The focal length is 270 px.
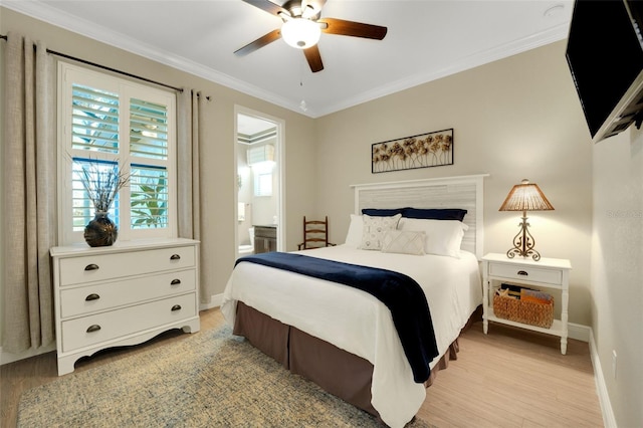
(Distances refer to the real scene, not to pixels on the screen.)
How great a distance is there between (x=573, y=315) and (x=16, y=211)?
4654 mm

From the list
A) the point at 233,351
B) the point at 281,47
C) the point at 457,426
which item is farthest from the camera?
the point at 281,47

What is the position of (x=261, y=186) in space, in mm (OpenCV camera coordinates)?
(-1313, -607, 5973)

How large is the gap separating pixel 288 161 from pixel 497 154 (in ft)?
8.94

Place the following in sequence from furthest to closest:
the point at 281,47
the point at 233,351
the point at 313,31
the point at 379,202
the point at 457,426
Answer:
1. the point at 379,202
2. the point at 281,47
3. the point at 233,351
4. the point at 313,31
5. the point at 457,426

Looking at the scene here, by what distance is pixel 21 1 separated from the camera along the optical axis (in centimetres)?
209

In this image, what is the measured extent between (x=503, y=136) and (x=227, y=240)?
10.9 ft

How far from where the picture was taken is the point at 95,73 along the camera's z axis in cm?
249

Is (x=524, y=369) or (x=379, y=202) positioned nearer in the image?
(x=524, y=369)

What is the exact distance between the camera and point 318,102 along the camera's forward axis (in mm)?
4195

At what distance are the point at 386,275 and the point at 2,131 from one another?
299cm

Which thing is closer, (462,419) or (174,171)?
(462,419)

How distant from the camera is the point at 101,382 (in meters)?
1.86

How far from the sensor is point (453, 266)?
2258 millimetres

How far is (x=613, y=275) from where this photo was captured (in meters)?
1.40

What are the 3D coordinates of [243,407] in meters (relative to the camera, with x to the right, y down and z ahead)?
(-0.46, 1.14, 1.60)

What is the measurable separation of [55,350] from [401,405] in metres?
2.79

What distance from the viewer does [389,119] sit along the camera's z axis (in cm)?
367

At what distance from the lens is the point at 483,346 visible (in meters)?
2.34

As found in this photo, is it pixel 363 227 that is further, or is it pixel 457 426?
pixel 363 227

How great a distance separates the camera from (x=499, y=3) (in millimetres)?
2148

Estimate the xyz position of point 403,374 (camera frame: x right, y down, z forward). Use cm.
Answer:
(43, 84, 142)

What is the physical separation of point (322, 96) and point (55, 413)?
4038mm
